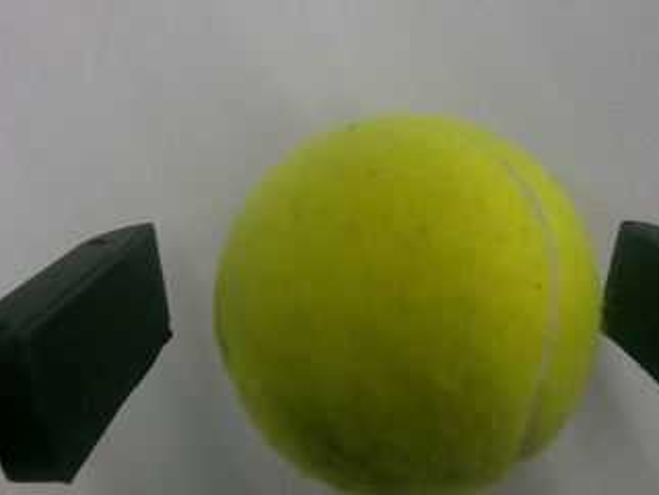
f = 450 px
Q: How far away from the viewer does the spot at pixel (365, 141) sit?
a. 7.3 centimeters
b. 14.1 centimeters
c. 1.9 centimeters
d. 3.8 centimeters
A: a.
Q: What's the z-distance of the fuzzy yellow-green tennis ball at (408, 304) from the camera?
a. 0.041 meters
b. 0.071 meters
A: b.
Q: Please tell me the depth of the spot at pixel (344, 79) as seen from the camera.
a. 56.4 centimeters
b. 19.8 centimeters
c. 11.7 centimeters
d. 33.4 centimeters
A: c.
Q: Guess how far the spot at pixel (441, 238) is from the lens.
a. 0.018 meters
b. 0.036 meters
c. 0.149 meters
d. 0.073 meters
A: d.
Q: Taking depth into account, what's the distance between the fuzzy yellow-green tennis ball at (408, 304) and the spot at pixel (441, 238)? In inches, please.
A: 0.5 inches.
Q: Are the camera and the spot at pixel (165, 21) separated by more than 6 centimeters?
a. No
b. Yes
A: b.
